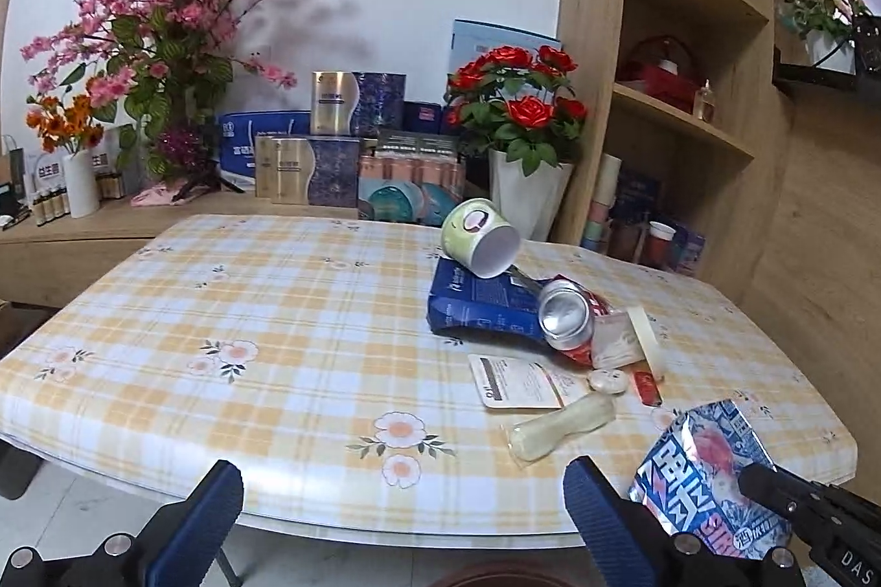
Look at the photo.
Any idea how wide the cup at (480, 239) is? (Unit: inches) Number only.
3.7
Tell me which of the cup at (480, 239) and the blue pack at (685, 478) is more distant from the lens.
cup
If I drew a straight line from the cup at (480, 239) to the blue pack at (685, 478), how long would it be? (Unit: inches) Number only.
12.2
